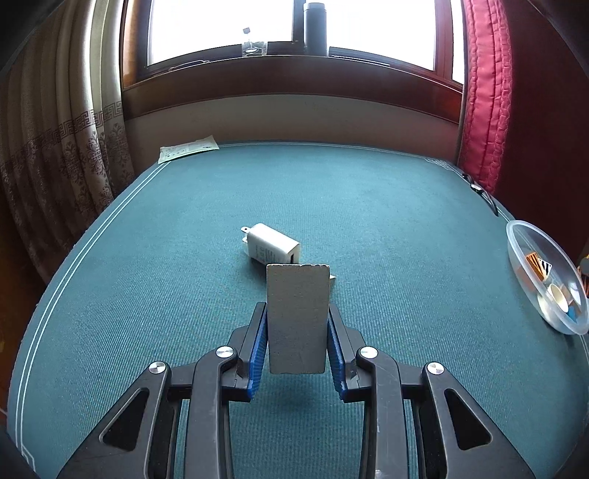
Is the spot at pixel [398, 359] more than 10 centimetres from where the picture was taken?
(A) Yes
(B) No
(A) Yes
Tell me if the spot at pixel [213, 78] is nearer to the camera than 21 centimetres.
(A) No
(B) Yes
(A) No
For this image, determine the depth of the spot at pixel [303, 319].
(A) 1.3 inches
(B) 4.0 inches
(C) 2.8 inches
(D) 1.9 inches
(B) 4.0 inches
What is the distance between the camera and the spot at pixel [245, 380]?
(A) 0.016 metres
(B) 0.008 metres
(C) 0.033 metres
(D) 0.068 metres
(D) 0.068 metres
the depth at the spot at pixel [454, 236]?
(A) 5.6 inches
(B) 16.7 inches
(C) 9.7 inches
(C) 9.7 inches
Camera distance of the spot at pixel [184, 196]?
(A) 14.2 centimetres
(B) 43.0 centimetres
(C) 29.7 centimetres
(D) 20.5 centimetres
(C) 29.7 centimetres
